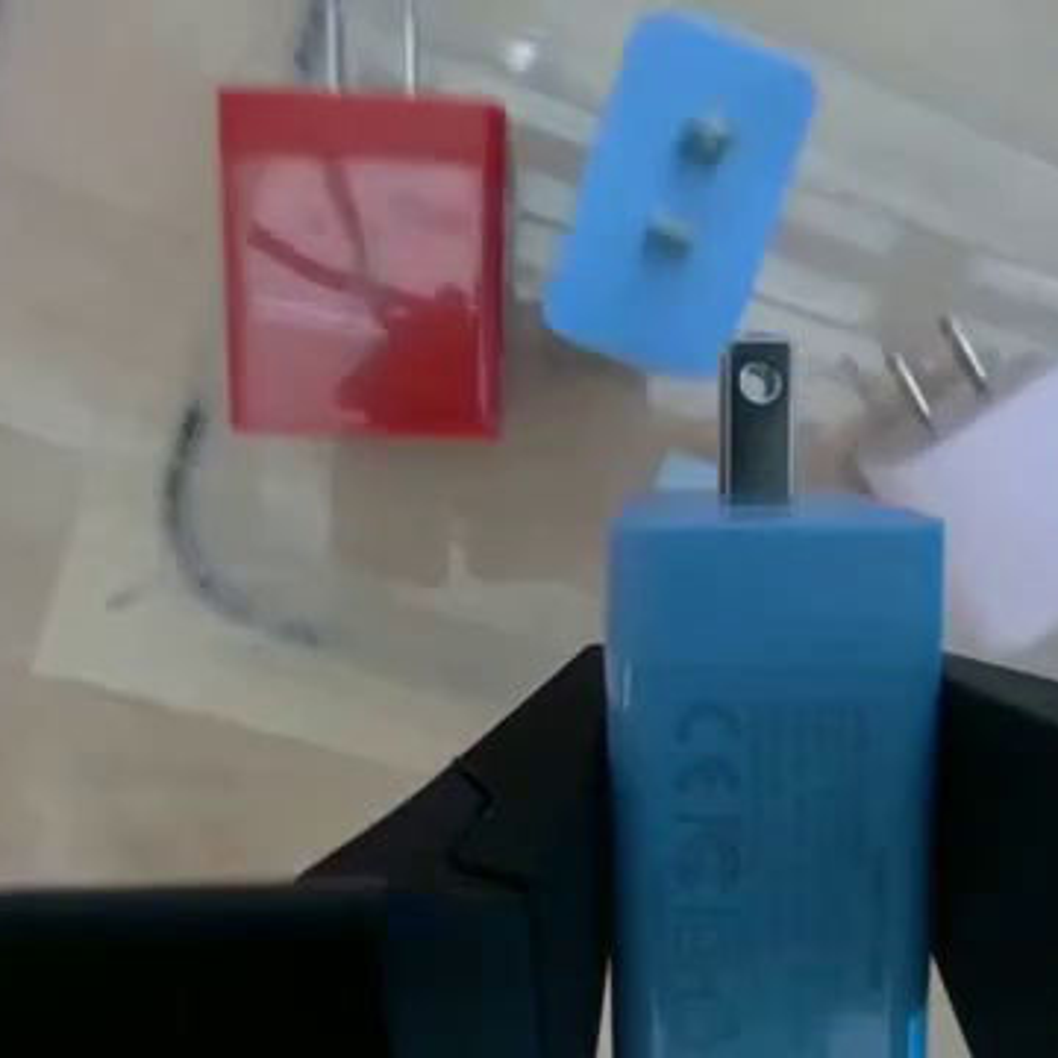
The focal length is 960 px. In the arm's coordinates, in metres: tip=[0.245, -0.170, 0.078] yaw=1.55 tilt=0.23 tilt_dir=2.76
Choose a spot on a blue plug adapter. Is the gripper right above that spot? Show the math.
Blue plug adapter: at (774, 768)
Where the gripper would land: (759, 687)
Offset right in the image ≈ -0.003 m
Offset up in the image ≈ 0.002 m
Image right, in the arm's axes = (cos(yaw), sin(yaw)) = (cos(1.55), sin(1.55)) = (0.021, 1.000)
Image up, in the arm's axes = (-sin(yaw), cos(yaw)) = (-1.000, 0.021)
Move = offset right × image right + offset up × image up = -0.003 × (0.021, 1.000) + 0.002 × (-1.000, 0.021) = (-0.002, -0.003) m
Target = tip + move = (0.245, -0.170) + (-0.002, -0.003) = (0.243, -0.173) m
Length of the move = √((-0.002)² + (-0.003)²) = 0.004 m
Lined up (within 0.02 m)? 0.004 < 0.02, so yes
